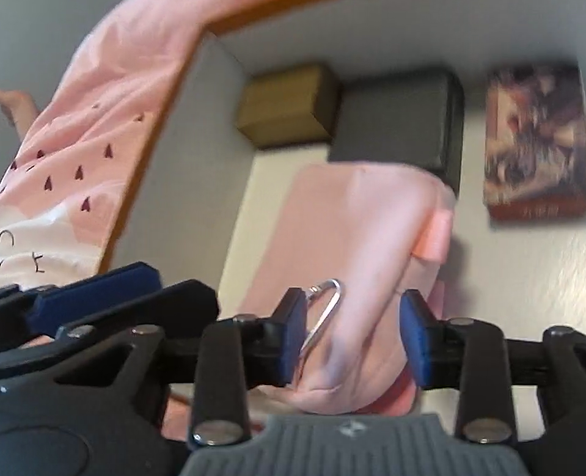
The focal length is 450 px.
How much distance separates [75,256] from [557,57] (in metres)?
0.381

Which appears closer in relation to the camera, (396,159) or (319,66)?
(396,159)

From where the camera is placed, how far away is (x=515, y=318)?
0.207 m

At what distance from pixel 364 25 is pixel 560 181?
142mm

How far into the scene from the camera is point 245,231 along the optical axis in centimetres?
29.6

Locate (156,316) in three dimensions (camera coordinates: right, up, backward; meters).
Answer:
(-0.040, -0.023, -0.129)

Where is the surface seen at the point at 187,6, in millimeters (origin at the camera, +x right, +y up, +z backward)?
(-117, 236, -427)

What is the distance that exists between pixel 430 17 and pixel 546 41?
0.228 ft

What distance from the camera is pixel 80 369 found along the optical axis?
80 mm

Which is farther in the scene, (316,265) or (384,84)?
(384,84)

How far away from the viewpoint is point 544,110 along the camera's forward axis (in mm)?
215

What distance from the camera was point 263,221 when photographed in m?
0.290

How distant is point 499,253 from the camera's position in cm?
22.4

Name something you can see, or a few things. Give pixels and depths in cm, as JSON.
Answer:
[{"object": "dark grey box", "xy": [399, 128], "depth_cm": 25.3}, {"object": "pink pouch", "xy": [338, 220], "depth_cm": 22.3}, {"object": "tan box", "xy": [289, 113], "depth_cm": 27.5}, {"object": "silver carabiner", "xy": [322, 318], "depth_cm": 20.5}, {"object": "patterned box", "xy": [538, 140], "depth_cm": 21.1}]

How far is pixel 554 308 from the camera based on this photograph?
0.649 feet

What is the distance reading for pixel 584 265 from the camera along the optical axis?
19.6 cm

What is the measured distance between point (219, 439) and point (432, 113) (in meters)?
0.229

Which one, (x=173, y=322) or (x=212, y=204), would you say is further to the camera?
(x=212, y=204)
